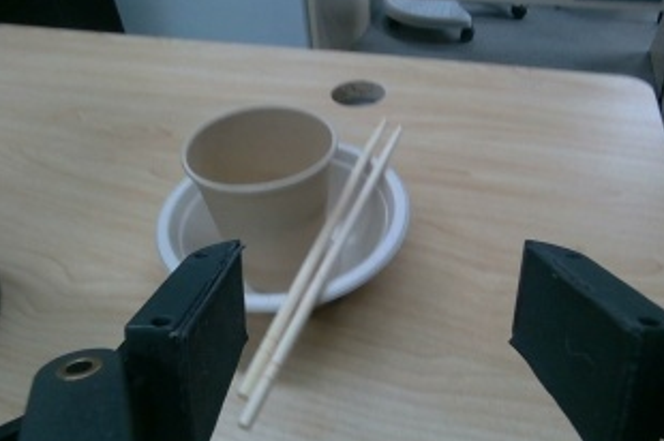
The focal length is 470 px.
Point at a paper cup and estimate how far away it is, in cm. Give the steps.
Pixel: (258, 153)
Edge pixels: (237, 111), (309, 243)
Size in pixels = sqrt((309 - 237)**2 + (243 - 111)**2) = 150 px
Real size ~ 8.0 cm
Distance from the camera = focal length * real size / size in pixels = 470 * 8.0 / 150 = 25.1 cm
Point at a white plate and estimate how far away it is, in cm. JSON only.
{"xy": [187, 230], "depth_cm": 27.3}
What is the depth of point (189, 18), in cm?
169.5
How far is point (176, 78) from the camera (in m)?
0.481
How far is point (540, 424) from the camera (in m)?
0.208
